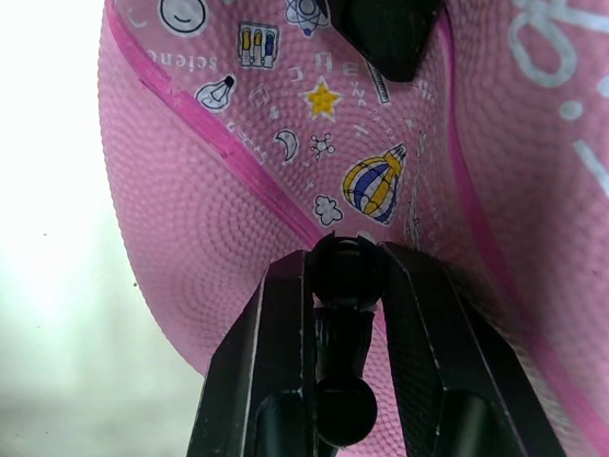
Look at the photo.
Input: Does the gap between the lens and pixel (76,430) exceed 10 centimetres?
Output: yes
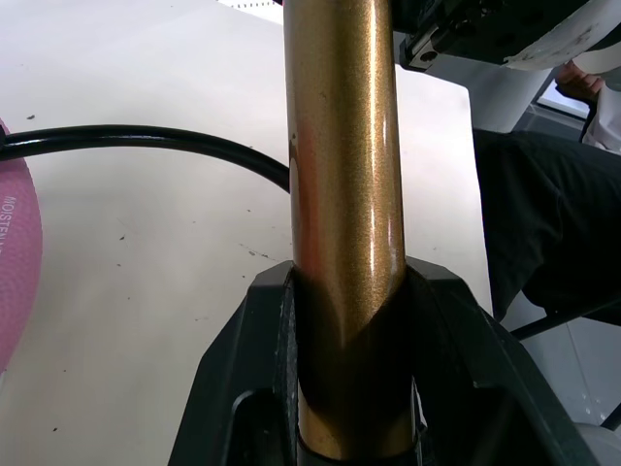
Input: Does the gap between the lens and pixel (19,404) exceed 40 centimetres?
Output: no
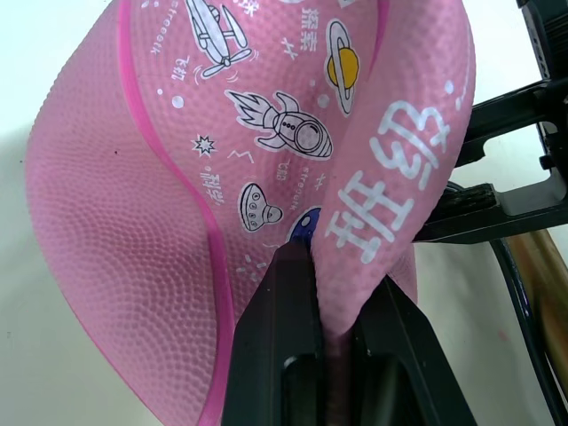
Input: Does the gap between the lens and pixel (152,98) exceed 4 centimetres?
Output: yes
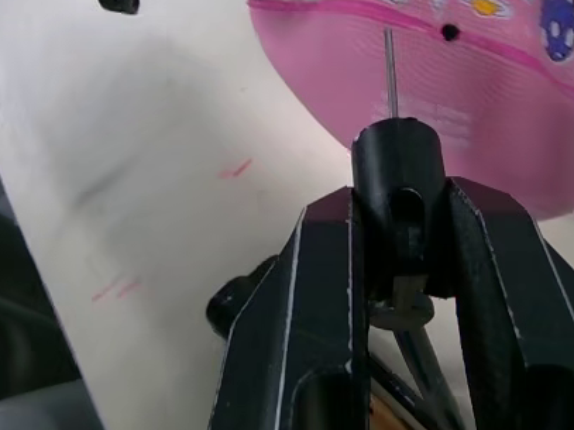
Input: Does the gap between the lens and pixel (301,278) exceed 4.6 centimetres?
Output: yes
